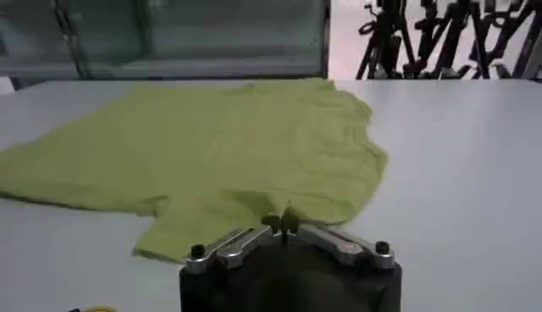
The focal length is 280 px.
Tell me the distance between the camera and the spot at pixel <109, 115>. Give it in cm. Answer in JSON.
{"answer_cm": 51.8}
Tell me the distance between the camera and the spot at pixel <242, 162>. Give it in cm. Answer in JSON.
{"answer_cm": 34.3}
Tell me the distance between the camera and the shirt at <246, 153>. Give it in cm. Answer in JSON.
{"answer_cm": 36.3}
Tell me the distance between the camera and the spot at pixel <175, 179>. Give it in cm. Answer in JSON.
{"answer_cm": 31.8}
